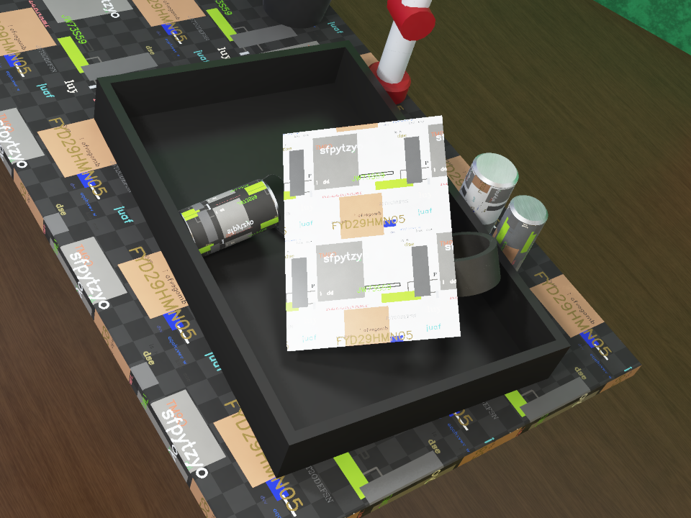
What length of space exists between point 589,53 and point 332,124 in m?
2.19

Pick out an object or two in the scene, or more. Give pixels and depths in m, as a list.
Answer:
- can (232, 216): 1.288 m

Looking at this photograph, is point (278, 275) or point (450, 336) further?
point (278, 275)

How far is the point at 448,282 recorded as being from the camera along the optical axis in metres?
1.24

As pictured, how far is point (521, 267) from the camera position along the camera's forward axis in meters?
1.46

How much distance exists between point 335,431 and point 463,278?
0.26 meters

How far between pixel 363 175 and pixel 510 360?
298 mm

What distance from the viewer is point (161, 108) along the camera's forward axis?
4.841 ft

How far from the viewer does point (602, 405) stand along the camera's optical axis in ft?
8.32

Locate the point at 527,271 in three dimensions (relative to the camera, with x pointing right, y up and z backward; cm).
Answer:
(25.8, -1.8, -145.6)

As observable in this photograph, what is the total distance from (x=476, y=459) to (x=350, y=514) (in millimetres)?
1247

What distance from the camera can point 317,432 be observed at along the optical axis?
3.666ft

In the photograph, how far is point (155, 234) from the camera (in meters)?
1.33

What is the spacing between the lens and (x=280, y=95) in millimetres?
1567

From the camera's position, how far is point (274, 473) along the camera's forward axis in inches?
45.48

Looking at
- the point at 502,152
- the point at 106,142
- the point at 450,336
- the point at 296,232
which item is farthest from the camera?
the point at 502,152

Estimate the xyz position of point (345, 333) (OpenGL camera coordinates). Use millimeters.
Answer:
(0, -90, -1239)

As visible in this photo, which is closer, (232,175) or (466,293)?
(466,293)
